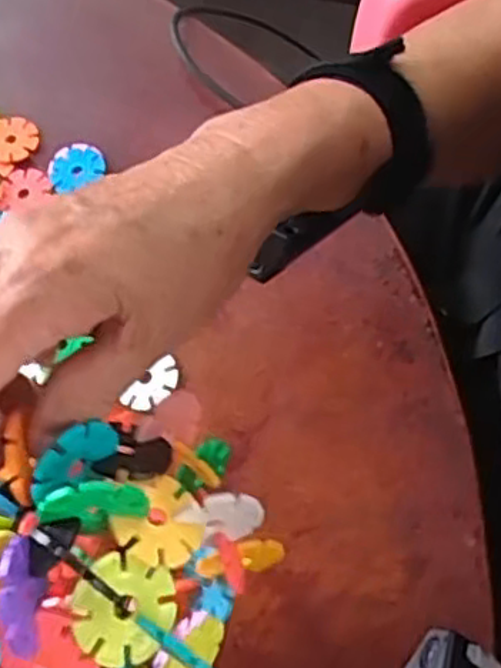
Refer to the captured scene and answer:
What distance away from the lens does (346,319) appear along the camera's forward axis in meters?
0.418

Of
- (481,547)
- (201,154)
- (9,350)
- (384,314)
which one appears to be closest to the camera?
(9,350)

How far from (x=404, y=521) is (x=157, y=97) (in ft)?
0.919

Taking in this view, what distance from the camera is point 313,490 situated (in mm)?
393

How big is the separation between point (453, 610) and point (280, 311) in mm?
157

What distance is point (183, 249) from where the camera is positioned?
0.250 m

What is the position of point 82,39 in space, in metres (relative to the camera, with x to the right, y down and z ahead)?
(-0.109, -0.190, 0.514)

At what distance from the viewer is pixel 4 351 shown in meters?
0.239

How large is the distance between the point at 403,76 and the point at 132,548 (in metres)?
0.190

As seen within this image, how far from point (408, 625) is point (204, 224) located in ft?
0.697

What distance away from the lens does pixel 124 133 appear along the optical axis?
1.614 feet

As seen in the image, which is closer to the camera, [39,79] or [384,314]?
[384,314]

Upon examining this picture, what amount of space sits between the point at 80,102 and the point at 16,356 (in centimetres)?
30.3

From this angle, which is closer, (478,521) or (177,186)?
(177,186)

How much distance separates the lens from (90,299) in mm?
240

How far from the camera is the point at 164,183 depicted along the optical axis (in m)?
0.258

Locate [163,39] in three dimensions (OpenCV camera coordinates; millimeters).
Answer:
(-54, -184, 495)

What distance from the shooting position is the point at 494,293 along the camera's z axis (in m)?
0.409

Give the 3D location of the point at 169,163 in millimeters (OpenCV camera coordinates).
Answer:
(-27, -56, 266)

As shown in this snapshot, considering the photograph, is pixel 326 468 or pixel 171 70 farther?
pixel 171 70

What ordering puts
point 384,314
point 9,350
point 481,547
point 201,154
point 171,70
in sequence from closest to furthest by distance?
1. point 9,350
2. point 201,154
3. point 481,547
4. point 384,314
5. point 171,70

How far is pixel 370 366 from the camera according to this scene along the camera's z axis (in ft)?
1.339
